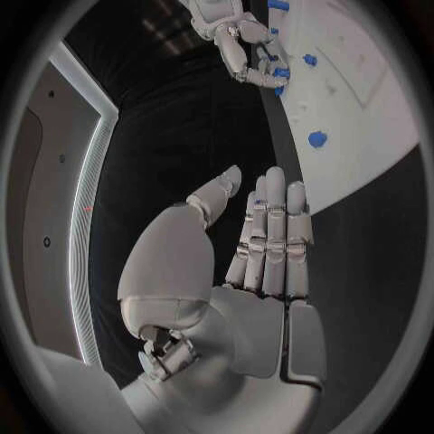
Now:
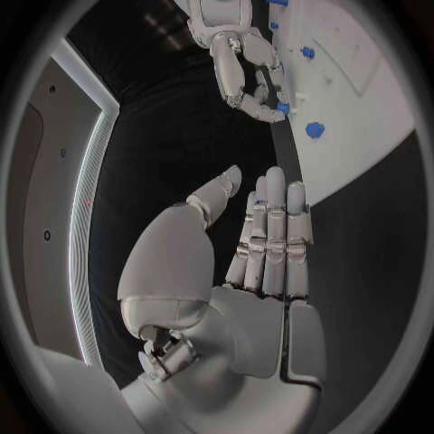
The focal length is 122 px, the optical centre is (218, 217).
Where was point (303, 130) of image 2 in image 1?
[304, 138]
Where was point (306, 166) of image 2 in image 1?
[308, 174]
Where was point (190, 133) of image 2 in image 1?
[189, 137]
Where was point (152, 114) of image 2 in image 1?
[151, 119]
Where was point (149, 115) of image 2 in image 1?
[148, 120]
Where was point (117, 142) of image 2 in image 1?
[116, 147]
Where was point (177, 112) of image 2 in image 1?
[176, 117]
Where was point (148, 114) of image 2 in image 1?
[147, 119]
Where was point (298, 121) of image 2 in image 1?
[300, 128]
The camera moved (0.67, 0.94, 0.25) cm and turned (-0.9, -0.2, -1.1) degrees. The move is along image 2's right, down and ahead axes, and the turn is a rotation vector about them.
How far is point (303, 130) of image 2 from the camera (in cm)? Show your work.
Same point in image 1: (304, 138)
Lens distortion: too large to triangulate
Estimated depth ≈ 16.4 cm
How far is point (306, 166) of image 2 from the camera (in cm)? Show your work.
Same point in image 1: (308, 174)
Lens distortion: too large to triangulate
Estimated depth ≈ 17.1 cm
